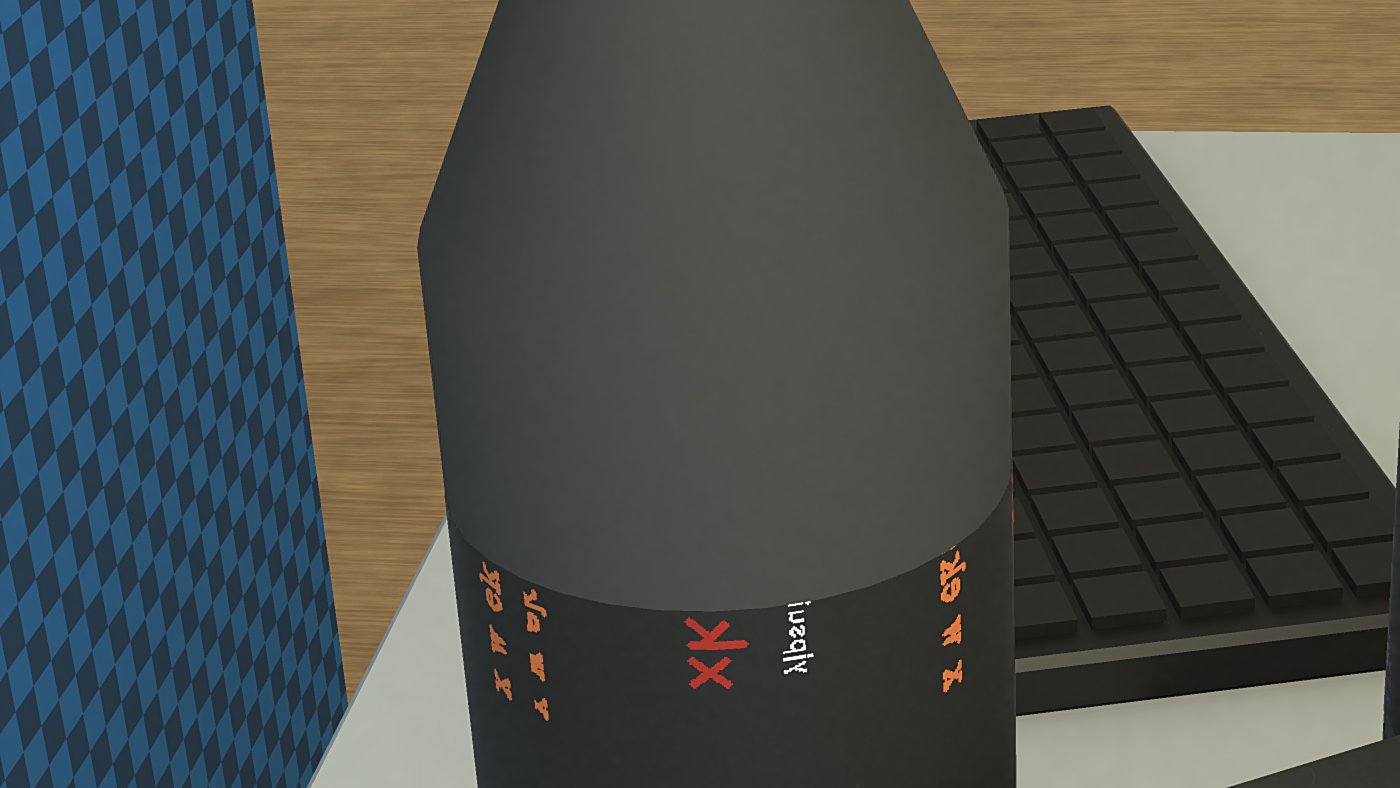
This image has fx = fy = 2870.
camera-to-point at (1226, 487) distance ... 0.643 m
camera-to-point at (992, 222) distance ... 0.357 m
camera-to-point at (1027, 123) distance ... 0.846 m
camera-to-point at (1042, 612) distance ... 0.600 m
camera-to-point at (795, 383) distance ... 0.339 m
camera-to-point at (1029, 548) distance ... 0.624 m
depth of the point at (1212, 178) ... 0.844 m
the point at (1029, 548) distance from the point at (1027, 123) ... 0.250 m
